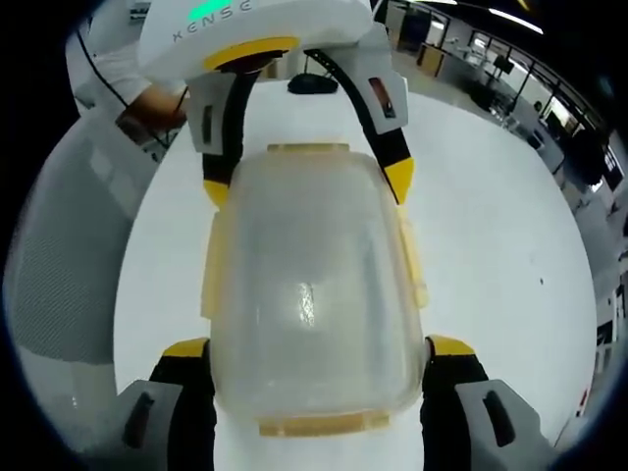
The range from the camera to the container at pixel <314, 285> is 10.6 centimetres.
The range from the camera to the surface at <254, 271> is 10.8 centimetres.
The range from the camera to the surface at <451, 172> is 25.3 centimetres.
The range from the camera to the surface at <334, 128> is 27.4 centimetres.
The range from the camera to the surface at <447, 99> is 207.8 centimetres.
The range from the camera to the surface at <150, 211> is 19.7 centimetres.
